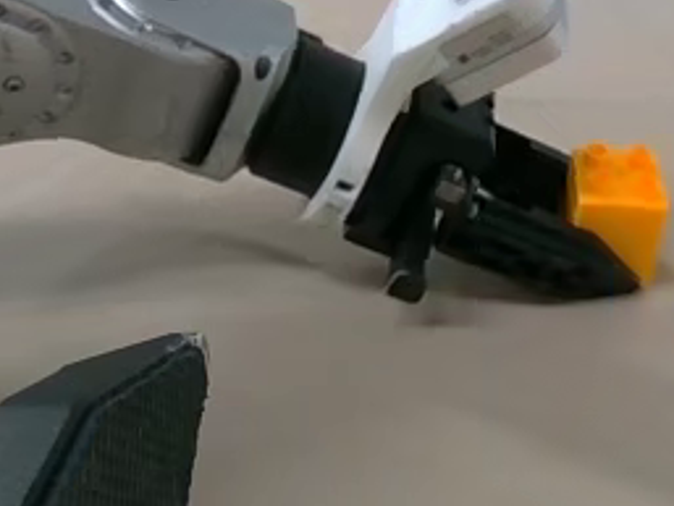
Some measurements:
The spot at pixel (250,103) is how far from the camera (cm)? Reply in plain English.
Around 31.9 cm.
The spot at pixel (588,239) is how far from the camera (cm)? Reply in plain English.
Around 34.9 cm.
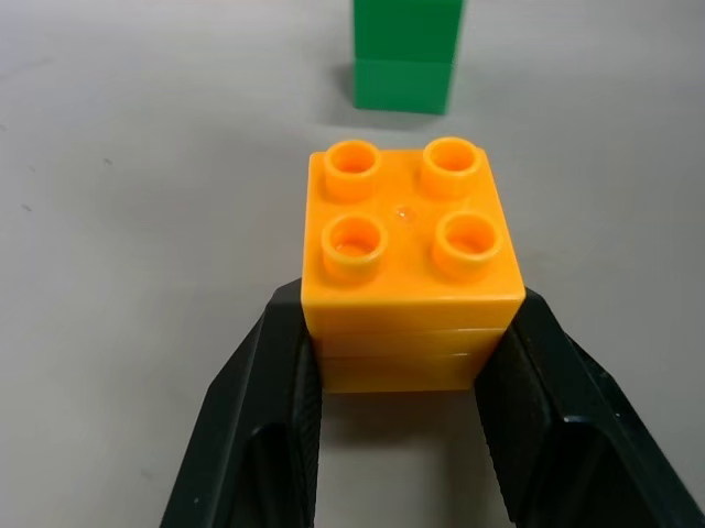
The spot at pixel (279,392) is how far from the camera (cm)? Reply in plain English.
Around 6.1 cm.
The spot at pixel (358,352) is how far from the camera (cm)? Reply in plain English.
Around 7.6 cm.
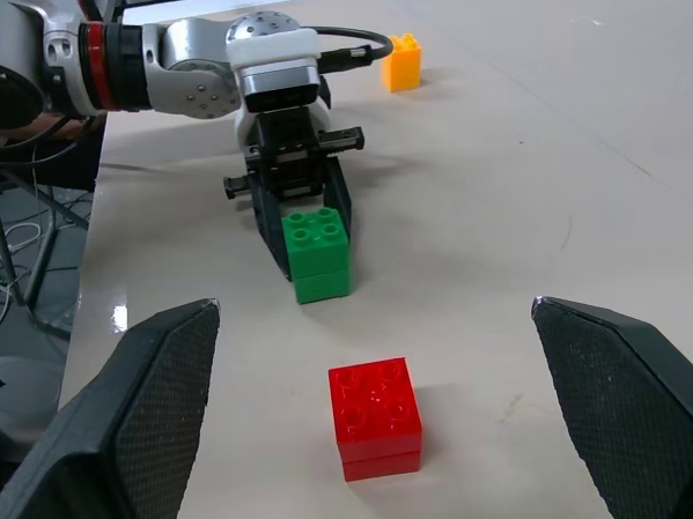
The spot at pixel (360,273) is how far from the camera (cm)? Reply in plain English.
Around 26.5 cm.
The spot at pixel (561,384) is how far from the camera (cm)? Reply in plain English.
Around 9.1 cm.
